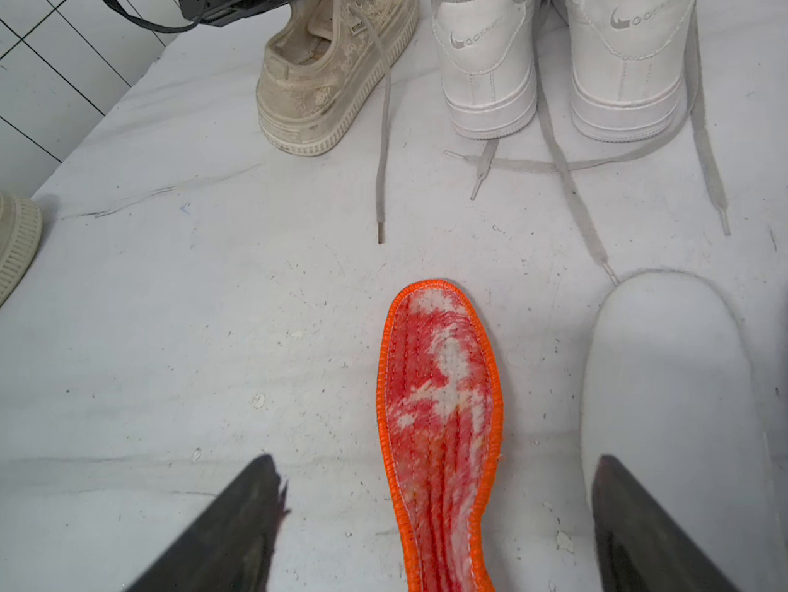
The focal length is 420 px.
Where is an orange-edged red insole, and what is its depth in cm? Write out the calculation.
Pixel: (439, 436)
Edge pixels: (381, 448), (501, 447)
Size in the image = √((501 − 381)² + (448 − 447)²) = 120 px
Physical size ≈ 6.7 cm
Depth = focal length × physical size / size in the image = 420 × 6.7 / 120 = 23.4 cm
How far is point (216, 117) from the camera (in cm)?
50.4
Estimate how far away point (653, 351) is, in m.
0.231
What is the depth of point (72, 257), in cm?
43.6
